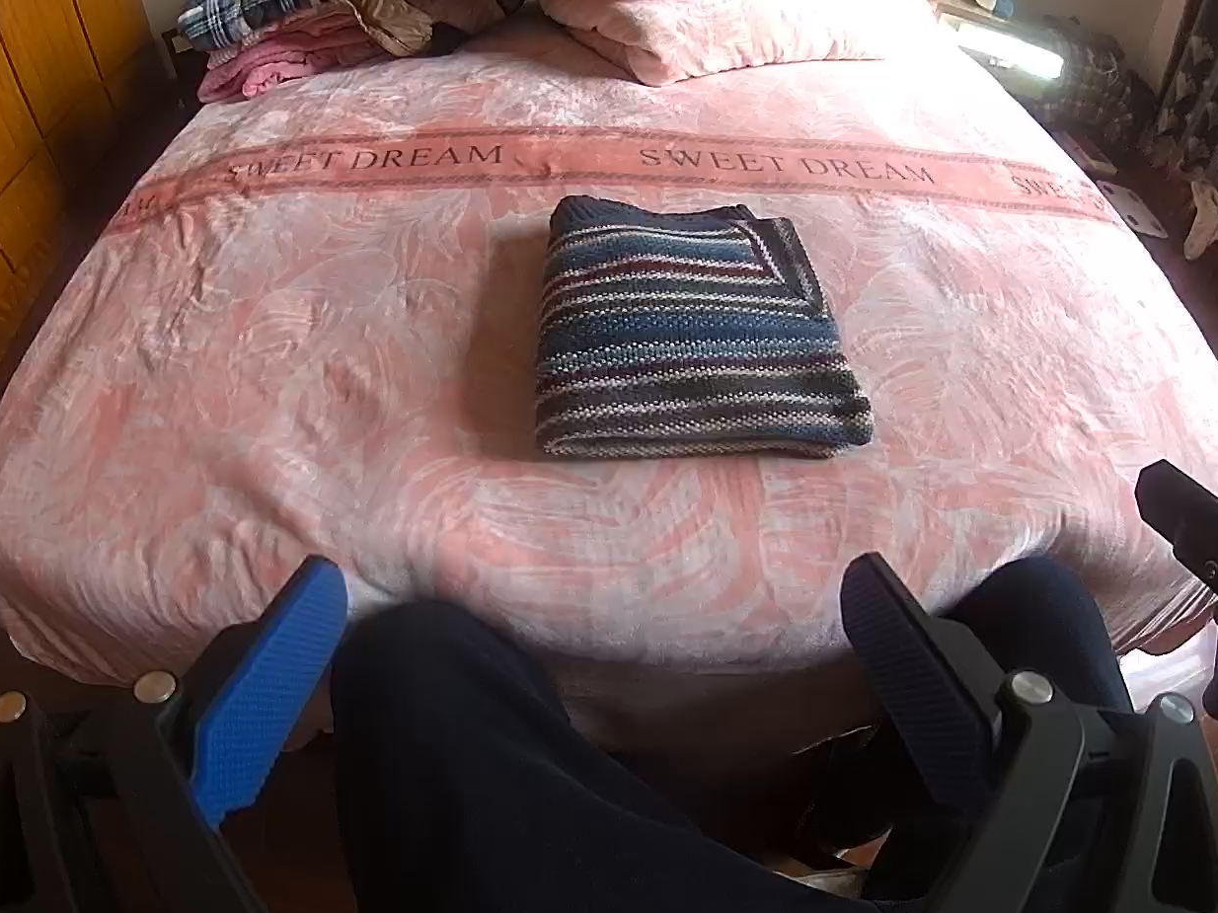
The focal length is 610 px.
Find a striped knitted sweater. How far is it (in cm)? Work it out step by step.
Location: (686, 333)
Endpoints: (541, 327), (835, 327)
Size in the image = 835 - 541 = 294 px
Physical size: about 24.1 cm
Depth = focal length * physical size / size in the image = 610 * 24.1 / 294 = 50.0 cm
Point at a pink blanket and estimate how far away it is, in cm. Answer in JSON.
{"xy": [285, 359], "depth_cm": 52.8}
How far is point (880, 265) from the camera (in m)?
0.610
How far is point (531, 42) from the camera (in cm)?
95.0
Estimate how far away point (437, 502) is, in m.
0.430
